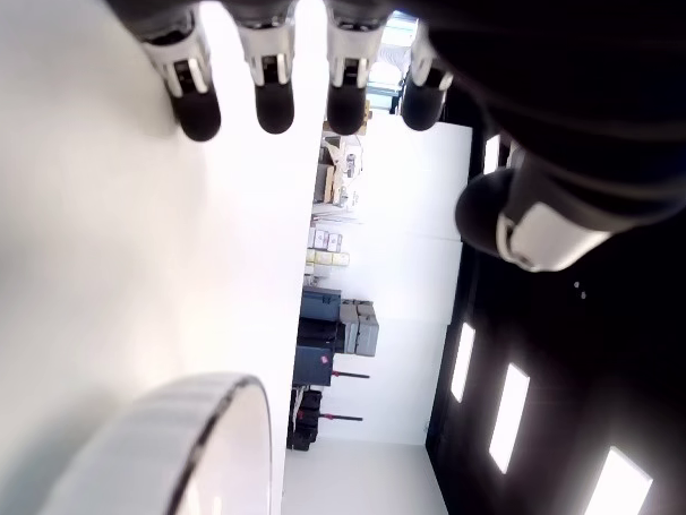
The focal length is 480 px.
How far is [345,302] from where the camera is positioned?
4.590 meters

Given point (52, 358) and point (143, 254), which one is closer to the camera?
point (52, 358)

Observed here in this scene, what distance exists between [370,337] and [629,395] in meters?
2.563

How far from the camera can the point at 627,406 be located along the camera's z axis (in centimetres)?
203.8

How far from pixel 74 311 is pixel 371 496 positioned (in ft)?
13.303

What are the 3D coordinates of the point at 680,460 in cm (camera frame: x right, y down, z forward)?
(155.4, 92.0, 151.6)

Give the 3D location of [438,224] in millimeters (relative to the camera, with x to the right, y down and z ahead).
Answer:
(905, -313, 4424)

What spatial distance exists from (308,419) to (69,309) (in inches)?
184.32

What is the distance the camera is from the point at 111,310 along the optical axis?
0.317 ft

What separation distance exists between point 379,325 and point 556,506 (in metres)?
2.558

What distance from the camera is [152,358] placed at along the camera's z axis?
0.129 m

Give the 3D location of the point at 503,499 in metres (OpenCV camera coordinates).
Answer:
(1.134, 1.712, 2.849)

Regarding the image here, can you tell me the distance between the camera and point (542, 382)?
9.608ft

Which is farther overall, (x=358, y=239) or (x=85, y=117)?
(x=358, y=239)

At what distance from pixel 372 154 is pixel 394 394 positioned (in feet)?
7.697

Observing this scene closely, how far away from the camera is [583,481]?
215.2 cm

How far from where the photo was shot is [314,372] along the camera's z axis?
413.7 centimetres

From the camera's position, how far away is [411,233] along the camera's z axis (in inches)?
175.99

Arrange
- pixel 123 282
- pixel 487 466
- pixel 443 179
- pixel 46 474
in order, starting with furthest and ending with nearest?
1. pixel 443 179
2. pixel 487 466
3. pixel 123 282
4. pixel 46 474

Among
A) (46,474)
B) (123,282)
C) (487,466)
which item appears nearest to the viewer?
(46,474)

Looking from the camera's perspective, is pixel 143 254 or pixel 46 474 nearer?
pixel 46 474

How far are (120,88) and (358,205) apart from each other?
174.81 inches

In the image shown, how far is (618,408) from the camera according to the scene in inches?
83.15
